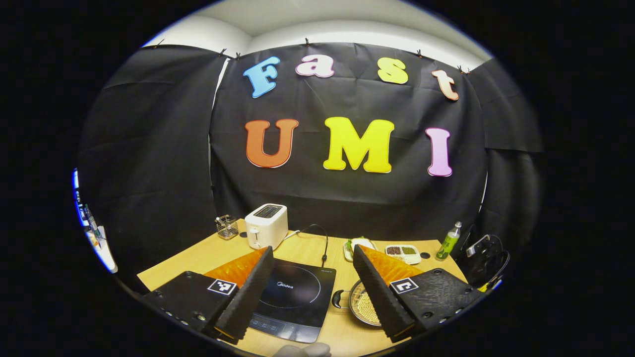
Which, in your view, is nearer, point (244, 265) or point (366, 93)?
point (244, 265)

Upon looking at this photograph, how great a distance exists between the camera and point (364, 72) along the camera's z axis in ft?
1.979

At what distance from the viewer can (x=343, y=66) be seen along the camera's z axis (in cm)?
61.2

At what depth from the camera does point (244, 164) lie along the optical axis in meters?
0.799

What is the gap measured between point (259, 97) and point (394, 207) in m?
0.971

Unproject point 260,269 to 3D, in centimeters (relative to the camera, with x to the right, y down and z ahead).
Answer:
(-4.4, 7.9, 10.1)

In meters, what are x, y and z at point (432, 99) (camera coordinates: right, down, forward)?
(0.608, -0.490, 0.554)

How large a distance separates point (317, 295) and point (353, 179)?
22.25 inches

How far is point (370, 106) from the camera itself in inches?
25.27

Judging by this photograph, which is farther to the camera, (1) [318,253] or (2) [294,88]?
(2) [294,88]

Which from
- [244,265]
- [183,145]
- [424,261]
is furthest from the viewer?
[183,145]

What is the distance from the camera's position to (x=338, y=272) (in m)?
0.462

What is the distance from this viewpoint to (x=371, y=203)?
726 millimetres

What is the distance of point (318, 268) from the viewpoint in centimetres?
42.6

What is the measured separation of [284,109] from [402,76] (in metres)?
0.674

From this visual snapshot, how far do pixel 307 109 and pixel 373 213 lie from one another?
26.05 inches

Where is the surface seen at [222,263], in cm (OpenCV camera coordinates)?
(-34.2, 33.5, 42.7)

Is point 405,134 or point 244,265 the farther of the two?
point 405,134

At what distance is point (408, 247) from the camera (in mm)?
548

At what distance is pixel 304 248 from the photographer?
606mm

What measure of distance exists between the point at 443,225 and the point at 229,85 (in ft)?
5.324

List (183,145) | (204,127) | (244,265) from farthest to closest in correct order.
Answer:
(204,127) → (183,145) → (244,265)

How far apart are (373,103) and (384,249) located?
754 mm
